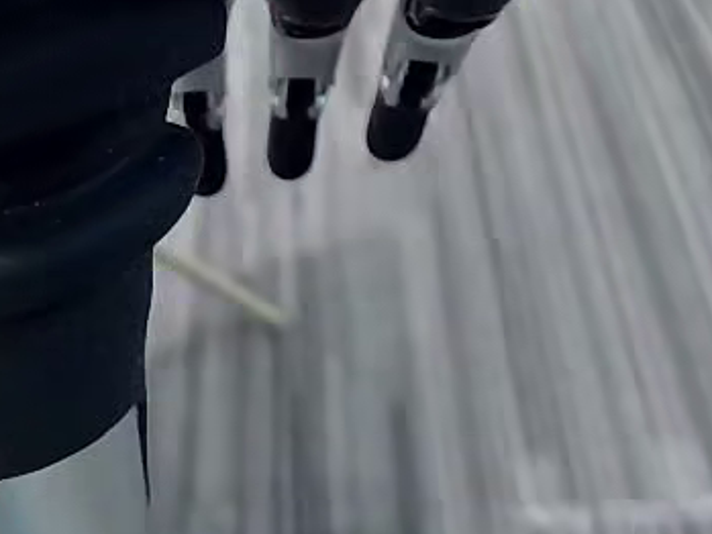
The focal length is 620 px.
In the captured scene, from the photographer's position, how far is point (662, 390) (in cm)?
64.1

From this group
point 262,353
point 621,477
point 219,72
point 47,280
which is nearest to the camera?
point 47,280

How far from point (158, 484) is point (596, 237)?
629 millimetres

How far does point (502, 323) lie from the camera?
72.9cm

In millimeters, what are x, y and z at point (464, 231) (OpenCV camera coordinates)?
(129, -45, 797)

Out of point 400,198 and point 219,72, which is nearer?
point 219,72

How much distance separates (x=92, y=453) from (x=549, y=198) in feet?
2.414

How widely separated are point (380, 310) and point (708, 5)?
0.511m

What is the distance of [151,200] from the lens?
7.0 cm

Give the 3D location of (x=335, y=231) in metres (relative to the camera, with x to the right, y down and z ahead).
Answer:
(-0.029, -0.050, 0.882)

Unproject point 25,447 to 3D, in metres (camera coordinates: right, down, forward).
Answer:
(-0.042, 0.024, 0.075)

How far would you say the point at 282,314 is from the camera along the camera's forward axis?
86.2 cm

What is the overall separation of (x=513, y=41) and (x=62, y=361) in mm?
906

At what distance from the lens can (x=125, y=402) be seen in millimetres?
85

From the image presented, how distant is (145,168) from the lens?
0.226 ft

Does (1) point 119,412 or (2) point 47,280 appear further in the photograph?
(1) point 119,412

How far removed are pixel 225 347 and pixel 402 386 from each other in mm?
273

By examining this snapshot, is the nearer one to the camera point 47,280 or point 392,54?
point 47,280

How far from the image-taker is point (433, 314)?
76.8 centimetres

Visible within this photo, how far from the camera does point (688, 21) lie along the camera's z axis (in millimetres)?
786

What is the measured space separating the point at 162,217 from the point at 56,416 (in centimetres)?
2.9

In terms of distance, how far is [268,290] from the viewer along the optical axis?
35.07 inches

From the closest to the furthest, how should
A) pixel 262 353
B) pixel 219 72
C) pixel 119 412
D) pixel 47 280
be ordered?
1. pixel 47 280
2. pixel 119 412
3. pixel 219 72
4. pixel 262 353
